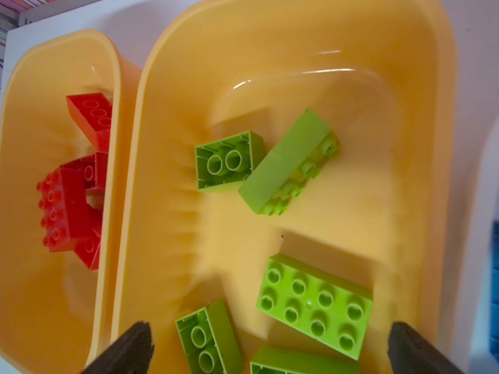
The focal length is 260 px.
1. If the robot picked up the small lime green brick at (210, 348), would it need to carry it left or right to reach the red lego at (91, 108)?
left
2. In the photo, which way is away from the small lime green brick at (210, 348) for the gripper, vertically speaking?
up
3. in the picture, is the small lime green brick at (210, 348) down or up relative to the red lego at (91, 108)?
down
